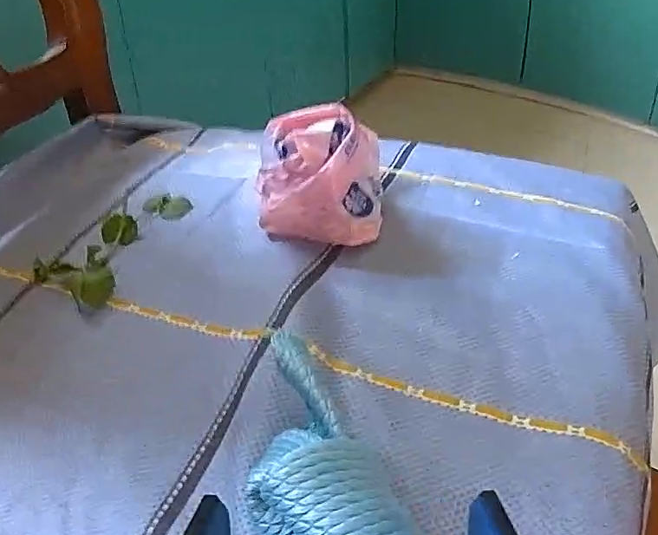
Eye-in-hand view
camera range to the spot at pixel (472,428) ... 18cm.
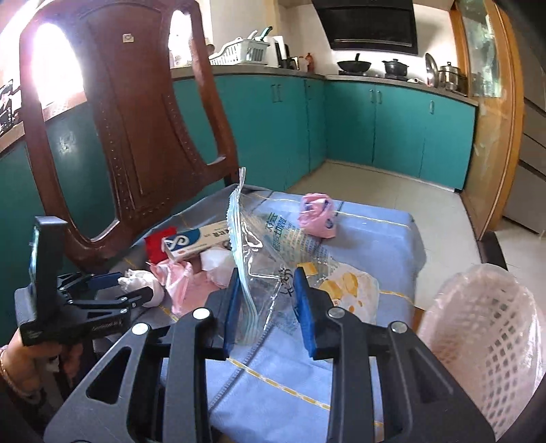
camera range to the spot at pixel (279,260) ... 11cm.
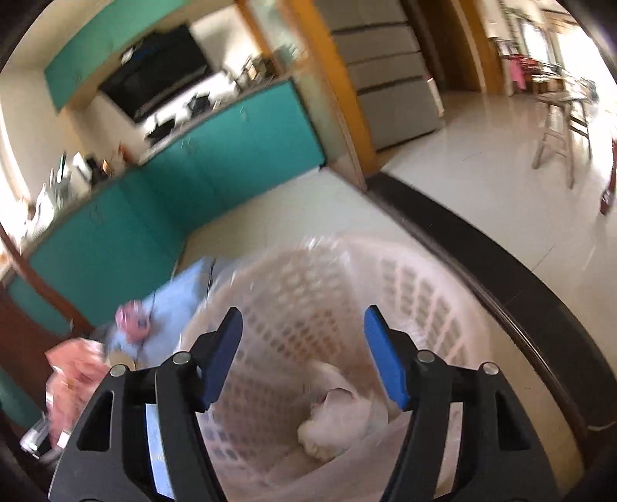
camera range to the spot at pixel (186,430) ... 4cm.
